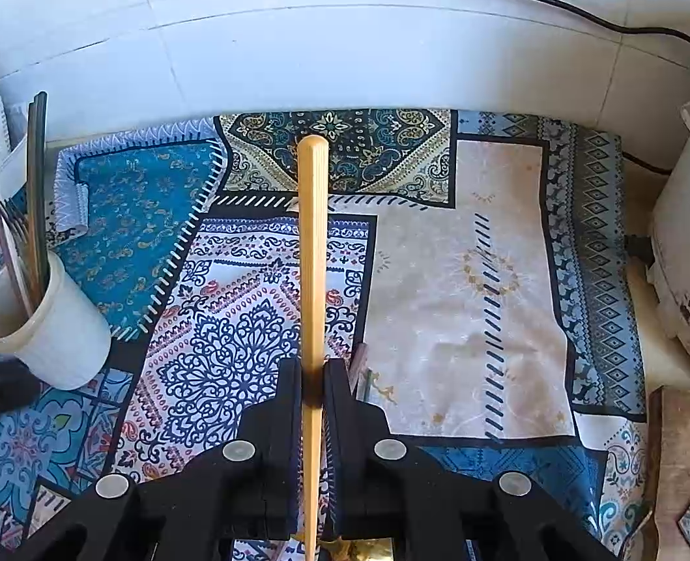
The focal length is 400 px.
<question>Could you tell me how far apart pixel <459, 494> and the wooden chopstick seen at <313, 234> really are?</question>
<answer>approx 2.6 inches</answer>
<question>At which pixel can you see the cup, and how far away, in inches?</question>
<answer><62, 345>, 9.6 inches</answer>
